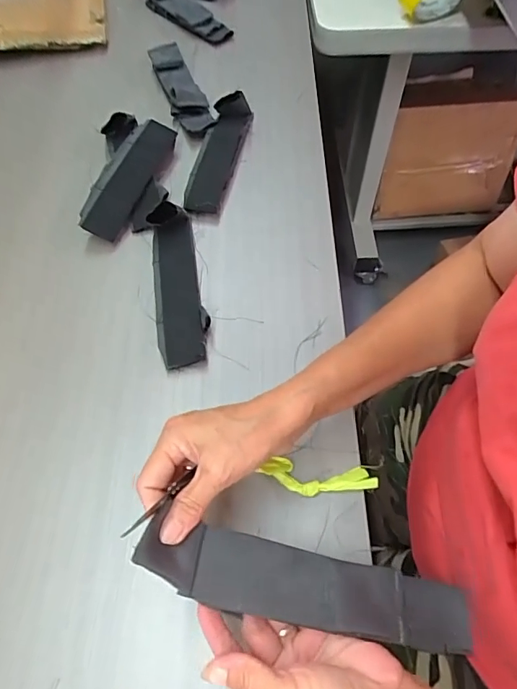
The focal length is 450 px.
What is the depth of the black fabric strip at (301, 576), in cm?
29.3
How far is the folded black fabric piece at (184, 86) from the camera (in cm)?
63.4
